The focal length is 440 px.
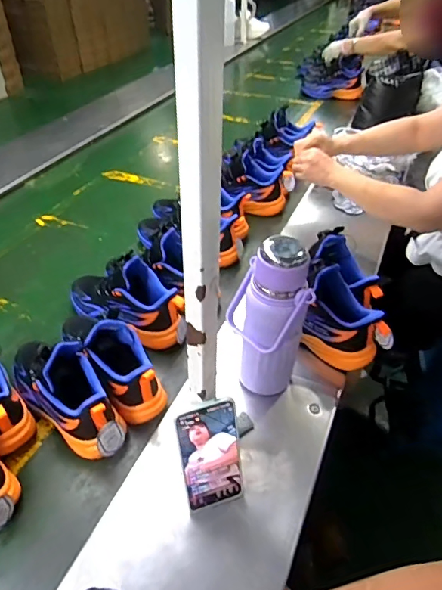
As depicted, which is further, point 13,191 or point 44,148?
point 44,148

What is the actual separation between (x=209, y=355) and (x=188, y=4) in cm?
31.8

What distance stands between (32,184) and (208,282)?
109.5 centimetres

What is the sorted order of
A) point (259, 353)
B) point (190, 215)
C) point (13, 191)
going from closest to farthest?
point (190, 215) → point (259, 353) → point (13, 191)

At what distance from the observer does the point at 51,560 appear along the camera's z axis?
21.76 inches

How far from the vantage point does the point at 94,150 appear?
1.471 m

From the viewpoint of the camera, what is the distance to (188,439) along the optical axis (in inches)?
20.51

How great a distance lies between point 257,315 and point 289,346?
0.069m

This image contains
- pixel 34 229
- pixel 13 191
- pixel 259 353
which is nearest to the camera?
pixel 259 353

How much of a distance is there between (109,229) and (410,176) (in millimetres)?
916

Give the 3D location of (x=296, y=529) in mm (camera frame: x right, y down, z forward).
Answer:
(96, 298, 565)

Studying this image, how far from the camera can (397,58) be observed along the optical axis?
1556mm

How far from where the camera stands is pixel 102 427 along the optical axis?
0.615 metres

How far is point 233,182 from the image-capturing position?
1.135 metres

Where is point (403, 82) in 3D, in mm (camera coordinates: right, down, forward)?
(578, -670, 1418)

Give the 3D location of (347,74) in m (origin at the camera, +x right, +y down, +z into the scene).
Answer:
(0.545, -0.948, 1.923)

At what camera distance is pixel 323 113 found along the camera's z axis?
2074 mm

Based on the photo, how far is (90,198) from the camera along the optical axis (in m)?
1.242

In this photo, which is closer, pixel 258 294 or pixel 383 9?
pixel 258 294

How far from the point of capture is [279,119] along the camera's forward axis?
1.347m

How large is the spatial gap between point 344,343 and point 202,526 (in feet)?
1.178

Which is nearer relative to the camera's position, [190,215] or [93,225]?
[190,215]

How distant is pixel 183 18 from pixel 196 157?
88 mm
